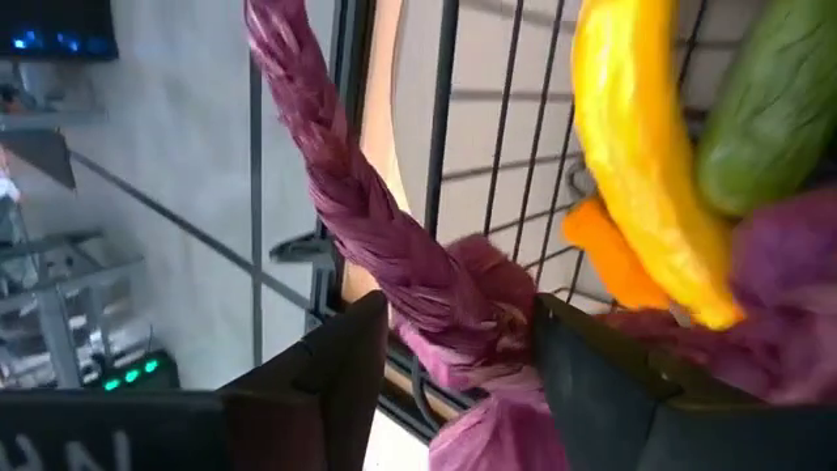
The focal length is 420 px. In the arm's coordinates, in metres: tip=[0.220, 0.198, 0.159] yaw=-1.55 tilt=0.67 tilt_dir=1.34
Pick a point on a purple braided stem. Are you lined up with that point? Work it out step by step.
Purple braided stem: pixel (458, 308)
Going straight down, the gripper lands at: (470, 309)
Offset right in the picture ≈ -0.002 m
Offset up in the picture ≈ 0.001 m
Picture right, in the arm's axes = (cos(yaw), sin(yaw)) = (cos(-1.55), sin(-1.55)) = (0.021, -1.000)
Picture up, in the arm's axes = (-sin(yaw), cos(yaw)) = (1.000, 0.021)
Move = offset right · picture right + offset up · picture up = -0.002 · (0.021, -1.000) + 0.001 · (1.000, 0.021) = (0.001, 0.002) m
Target = tip + move = (0.220, 0.198) + (0.001, 0.002) = (0.221, 0.200) m
Length of the move = √(0.001² + 0.002²) = 0.002 m
Lined up (within 0.02 m)? 0.002 < 0.02, so yes
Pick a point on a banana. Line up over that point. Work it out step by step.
Banana: pixel (641, 172)
Going straight down, the gripper lands at: (470, 309)
Offset right in the picture ≈ 0.019 m
Offset up in the picture ≈ 0.034 m
Picture right, in the arm's axes = (cos(yaw), sin(yaw)) = (cos(-1.55), sin(-1.55)) = (0.021, -1.000)
Picture up, in the arm's axes = (-sin(yaw), cos(yaw)) = (1.000, 0.021)
Move = offset right · picture right + offset up · picture up = 0.019 · (0.021, -1.000) + 0.034 · (1.000, 0.021) = (0.034, -0.018) m
Target = tip + move = (0.220, 0.198) + (0.034, -0.018) = (0.254, 0.180) m
Length of the move = √(0.034² + (-0.018)²) = 0.038 m
Lined up already (within 0.02 m)? 0.038 ≥ 0.02, so no
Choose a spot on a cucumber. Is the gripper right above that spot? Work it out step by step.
Cucumber: pixel (772, 105)
Going straight down, the gripper lands at: (470, 309)
Offset right in the picture ≈ 0.059 m
Offset up in the picture ≈ 0.059 m
Picture right, in the arm's axes = (cos(yaw), sin(yaw)) = (cos(-1.55), sin(-1.55)) = (0.021, -1.000)
Picture up, in the arm's axes = (-sin(yaw), cos(yaw)) = (1.000, 0.021)
Move = offset right · picture right + offset up · picture up = 0.059 · (0.021, -1.000) + 0.059 · (1.000, 0.021) = (0.060, -0.058) m
Target = tip + move = (0.220, 0.198) + (0.060, -0.058) = (0.280, 0.140) m
Length of the move = √(0.060² + (-0.058)²) = 0.083 m
Lined up (within 0.02 m)? 0.083 ≥ 0.02, so no
